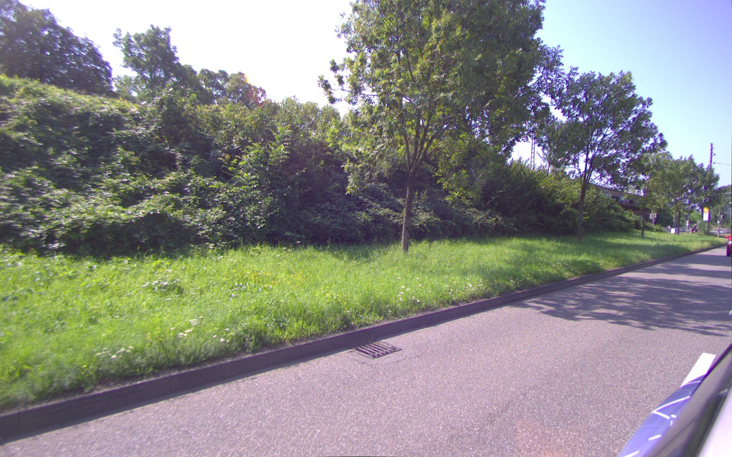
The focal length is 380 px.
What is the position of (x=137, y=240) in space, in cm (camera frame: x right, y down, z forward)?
(-519, 37, 877)

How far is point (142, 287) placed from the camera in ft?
19.1

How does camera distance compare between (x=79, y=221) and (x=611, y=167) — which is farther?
(x=611, y=167)

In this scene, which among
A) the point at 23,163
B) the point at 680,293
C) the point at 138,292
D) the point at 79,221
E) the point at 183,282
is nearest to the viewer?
the point at 138,292

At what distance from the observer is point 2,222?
745cm

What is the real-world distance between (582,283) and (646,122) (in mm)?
14350

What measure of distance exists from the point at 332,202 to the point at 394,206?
9.78ft

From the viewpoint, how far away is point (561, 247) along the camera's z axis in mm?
16504

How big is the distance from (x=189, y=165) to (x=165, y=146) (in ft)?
3.97

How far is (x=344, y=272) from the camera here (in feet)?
27.9

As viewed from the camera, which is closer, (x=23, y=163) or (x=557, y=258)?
(x=23, y=163)

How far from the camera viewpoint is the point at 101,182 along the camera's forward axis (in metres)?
10.4

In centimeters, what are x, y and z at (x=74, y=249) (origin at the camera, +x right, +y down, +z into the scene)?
(-596, 50, 787)

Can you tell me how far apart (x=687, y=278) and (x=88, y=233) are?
1526 centimetres

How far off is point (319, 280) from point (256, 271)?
1.21 m

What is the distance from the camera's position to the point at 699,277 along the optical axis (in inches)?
423

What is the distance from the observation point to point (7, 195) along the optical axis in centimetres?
800

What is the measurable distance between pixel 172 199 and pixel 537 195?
2041 cm

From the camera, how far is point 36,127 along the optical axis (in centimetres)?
1085

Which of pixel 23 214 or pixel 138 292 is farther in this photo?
pixel 23 214

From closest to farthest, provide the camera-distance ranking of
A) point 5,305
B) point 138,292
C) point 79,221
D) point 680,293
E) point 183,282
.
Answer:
point 5,305, point 138,292, point 183,282, point 79,221, point 680,293

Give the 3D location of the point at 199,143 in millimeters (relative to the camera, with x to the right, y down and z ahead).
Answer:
(-6111, -2960, 14342)

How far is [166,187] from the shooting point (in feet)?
37.0
